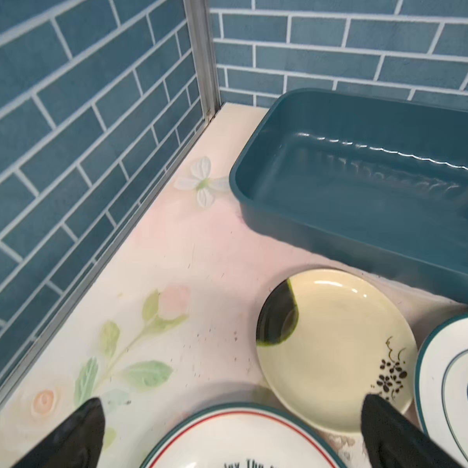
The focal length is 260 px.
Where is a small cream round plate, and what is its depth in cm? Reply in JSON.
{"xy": [333, 348], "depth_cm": 27.1}
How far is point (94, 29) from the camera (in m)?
0.326
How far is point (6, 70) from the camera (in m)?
0.258
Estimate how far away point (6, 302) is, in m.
0.313
